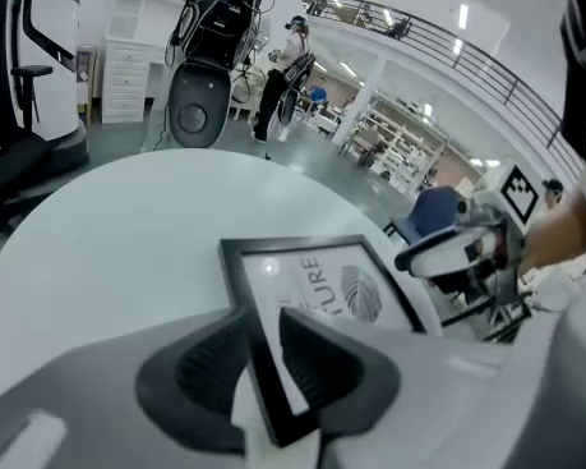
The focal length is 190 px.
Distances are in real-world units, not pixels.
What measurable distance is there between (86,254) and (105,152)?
1.509 meters

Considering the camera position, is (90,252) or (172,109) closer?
(90,252)

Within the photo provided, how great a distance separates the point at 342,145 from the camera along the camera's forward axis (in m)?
4.130

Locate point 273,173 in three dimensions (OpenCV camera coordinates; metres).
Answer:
(-0.031, -0.105, 0.316)

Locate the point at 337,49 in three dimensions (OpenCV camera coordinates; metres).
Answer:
(1.315, -4.558, 3.566)

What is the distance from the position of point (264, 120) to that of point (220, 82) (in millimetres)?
1464

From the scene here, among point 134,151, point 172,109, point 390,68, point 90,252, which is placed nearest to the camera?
point 90,252

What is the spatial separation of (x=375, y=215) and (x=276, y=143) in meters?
1.644

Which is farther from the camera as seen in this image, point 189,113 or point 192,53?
point 189,113

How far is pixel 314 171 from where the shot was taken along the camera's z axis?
240.1 cm

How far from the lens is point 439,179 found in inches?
174.39

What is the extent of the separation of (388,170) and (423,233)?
3.770 metres

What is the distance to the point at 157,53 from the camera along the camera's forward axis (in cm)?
93.1

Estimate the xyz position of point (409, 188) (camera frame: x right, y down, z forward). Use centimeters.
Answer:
(298.5, -110.4, 454.4)

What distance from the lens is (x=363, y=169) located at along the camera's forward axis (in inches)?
152.29

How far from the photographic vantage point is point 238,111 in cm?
239.5

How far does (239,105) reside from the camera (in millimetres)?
2387

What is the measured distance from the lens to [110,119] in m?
1.032

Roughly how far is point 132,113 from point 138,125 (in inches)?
5.41

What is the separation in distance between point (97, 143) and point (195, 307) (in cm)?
170.9

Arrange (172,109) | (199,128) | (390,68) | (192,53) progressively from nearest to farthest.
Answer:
(192,53) → (172,109) → (199,128) → (390,68)

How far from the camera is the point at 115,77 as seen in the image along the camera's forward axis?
32.21 inches
